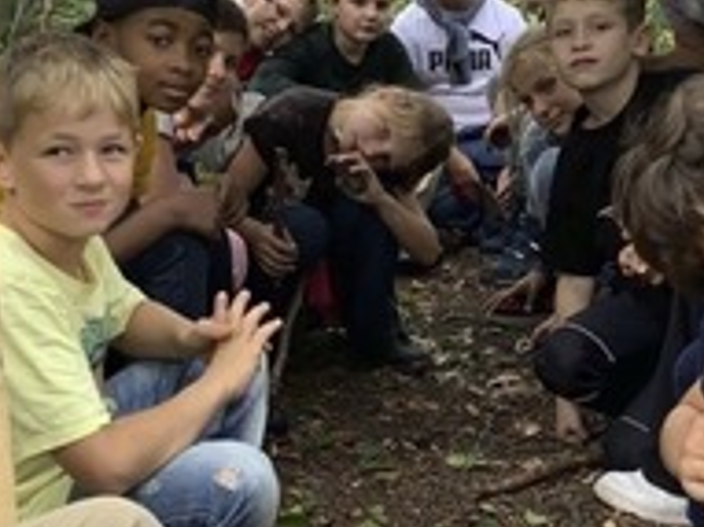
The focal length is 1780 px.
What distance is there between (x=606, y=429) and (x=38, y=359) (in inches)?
97.0

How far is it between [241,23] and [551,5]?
3.41ft

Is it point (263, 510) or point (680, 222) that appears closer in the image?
point (680, 222)

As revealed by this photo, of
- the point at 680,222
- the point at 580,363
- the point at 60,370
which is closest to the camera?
the point at 680,222

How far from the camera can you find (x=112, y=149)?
138 inches

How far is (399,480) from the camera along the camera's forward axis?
521 cm

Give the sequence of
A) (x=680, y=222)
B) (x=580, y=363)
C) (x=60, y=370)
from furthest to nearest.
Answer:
(x=580, y=363) > (x=60, y=370) > (x=680, y=222)

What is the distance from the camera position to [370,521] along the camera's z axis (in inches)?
193

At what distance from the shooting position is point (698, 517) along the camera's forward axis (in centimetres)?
332

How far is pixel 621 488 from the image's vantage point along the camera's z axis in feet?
16.1

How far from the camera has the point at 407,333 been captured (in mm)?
6571

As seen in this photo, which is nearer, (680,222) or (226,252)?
(680,222)

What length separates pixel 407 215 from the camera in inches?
236

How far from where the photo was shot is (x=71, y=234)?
3538mm

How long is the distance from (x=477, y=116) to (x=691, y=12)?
2.74 metres

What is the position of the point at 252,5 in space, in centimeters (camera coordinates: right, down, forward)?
(-39, -102, 711)

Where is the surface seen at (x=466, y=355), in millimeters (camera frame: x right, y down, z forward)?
(412, 332, 6387)

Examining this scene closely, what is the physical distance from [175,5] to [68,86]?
1168mm

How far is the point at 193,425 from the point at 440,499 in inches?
72.5

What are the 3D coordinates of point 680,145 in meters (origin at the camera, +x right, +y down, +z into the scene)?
(0.50, -0.18, 2.72)

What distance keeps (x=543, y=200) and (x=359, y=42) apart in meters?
1.06

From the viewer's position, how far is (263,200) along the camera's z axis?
5905mm

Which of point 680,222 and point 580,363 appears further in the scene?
point 580,363
